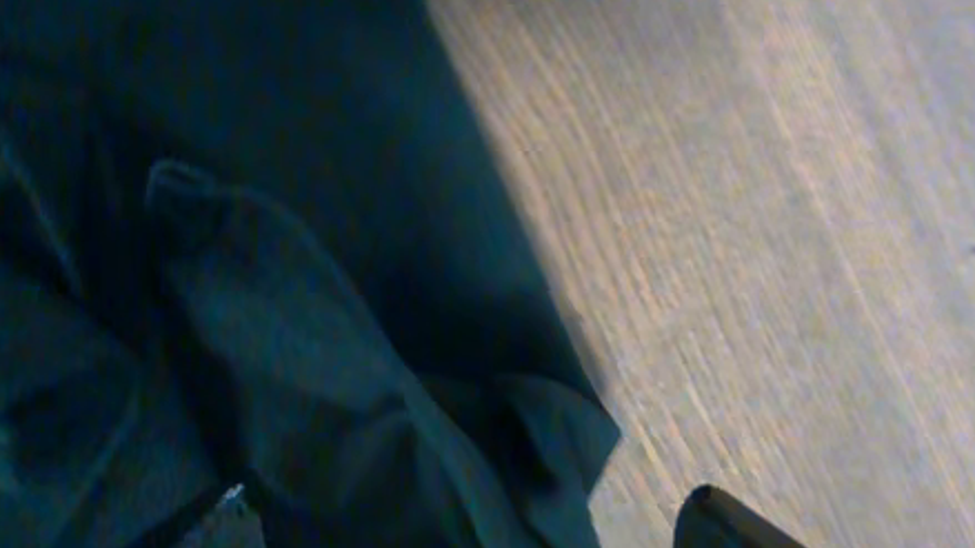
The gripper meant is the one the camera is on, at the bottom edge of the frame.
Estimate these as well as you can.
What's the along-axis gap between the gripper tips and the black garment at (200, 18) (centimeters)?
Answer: around 9.6 cm
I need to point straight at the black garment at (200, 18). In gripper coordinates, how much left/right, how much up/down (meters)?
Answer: 0.059 m left, 0.054 m up
